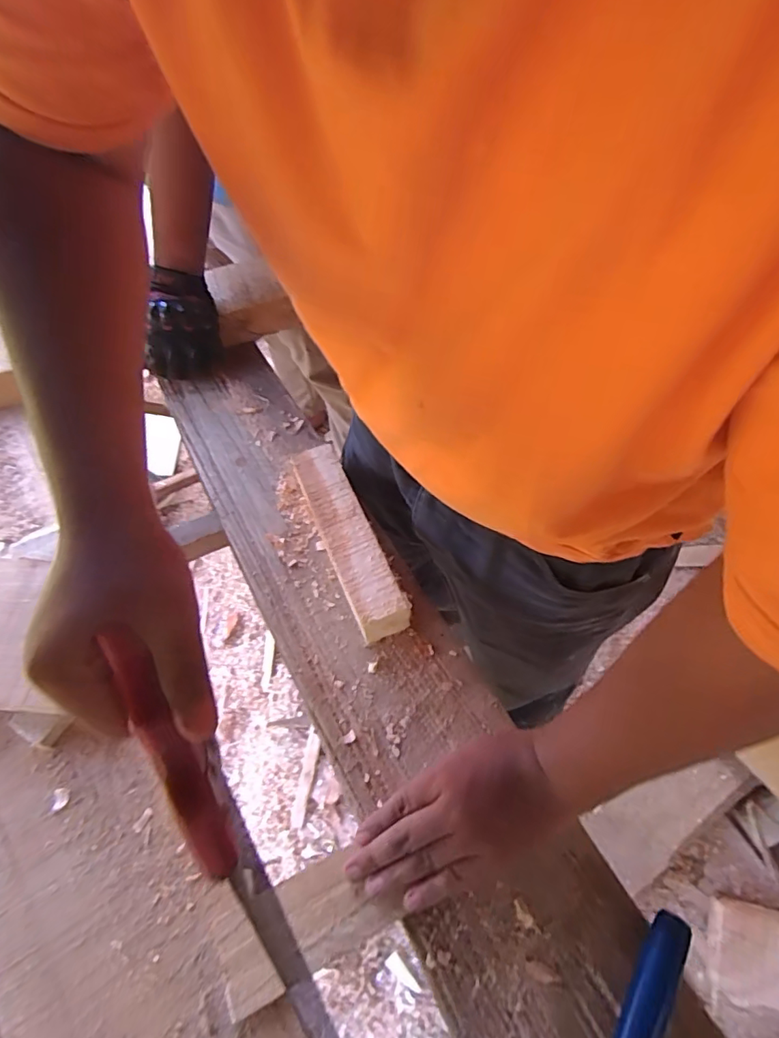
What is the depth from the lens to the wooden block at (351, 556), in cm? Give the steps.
Edge pixels: (312, 448), (394, 635)
Physical size across the view ≈ 21.7 cm
Size in pixels = √((394 − 312)² + (635 − 448)²) = 204 px
Focal length ≈ 530 px
Distance from the camera = focal length × physical size / size in pixels = 530 × 21.7 / 204 = 56.4 cm
